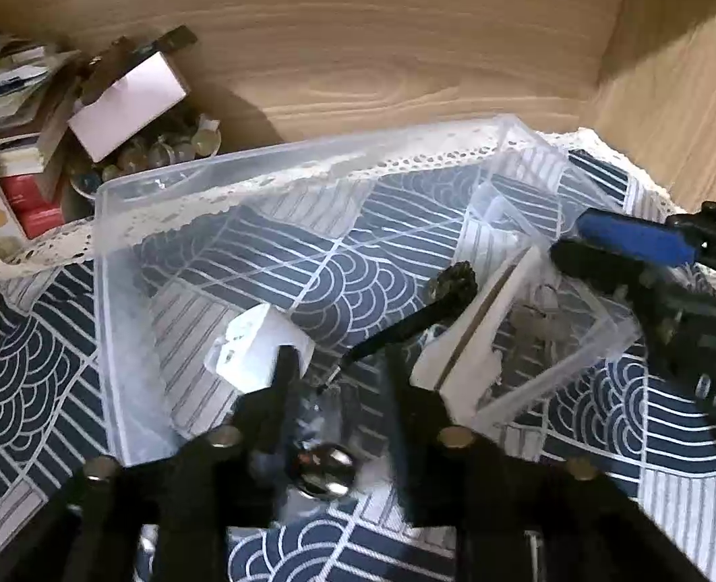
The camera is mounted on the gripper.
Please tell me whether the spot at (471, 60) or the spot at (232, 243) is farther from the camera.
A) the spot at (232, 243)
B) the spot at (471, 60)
B
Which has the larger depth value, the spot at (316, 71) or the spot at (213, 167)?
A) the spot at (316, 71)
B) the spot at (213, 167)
A
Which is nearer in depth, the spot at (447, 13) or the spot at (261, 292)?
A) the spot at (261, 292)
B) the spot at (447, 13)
A
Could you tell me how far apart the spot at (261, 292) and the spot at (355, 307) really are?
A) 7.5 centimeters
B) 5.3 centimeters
B
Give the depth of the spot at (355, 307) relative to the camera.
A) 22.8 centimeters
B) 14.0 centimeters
A
